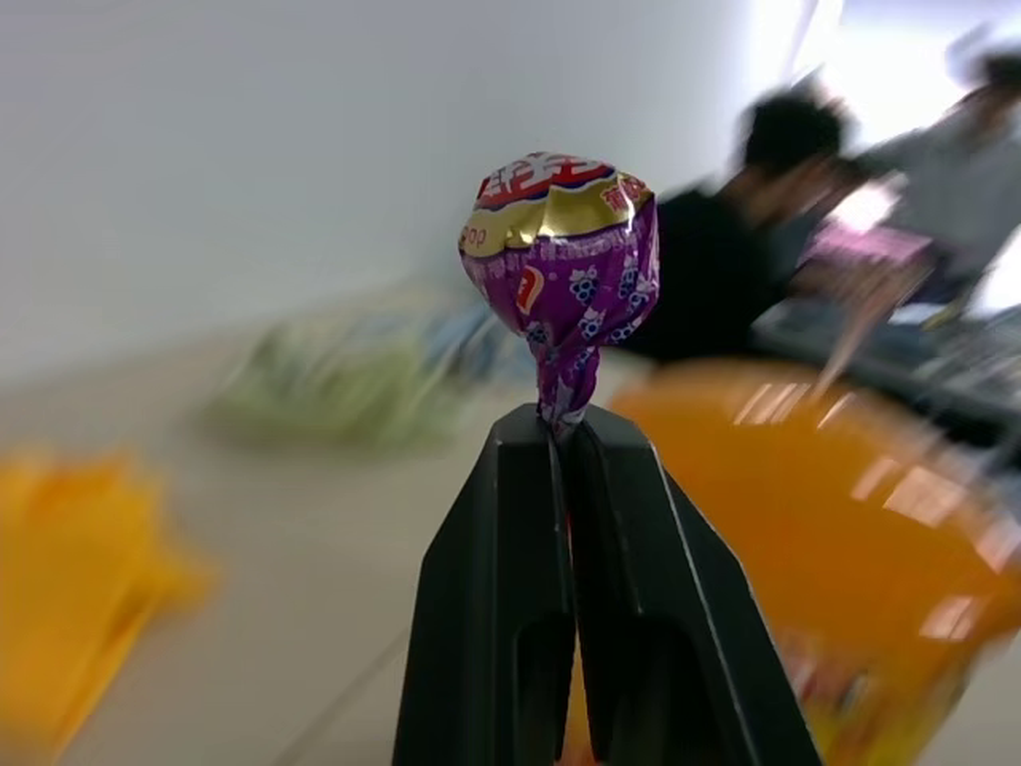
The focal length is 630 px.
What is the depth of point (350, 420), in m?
0.452
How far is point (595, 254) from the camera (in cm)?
8.2
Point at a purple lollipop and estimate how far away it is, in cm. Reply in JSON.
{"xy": [559, 254], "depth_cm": 8.1}
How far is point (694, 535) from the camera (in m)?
0.068
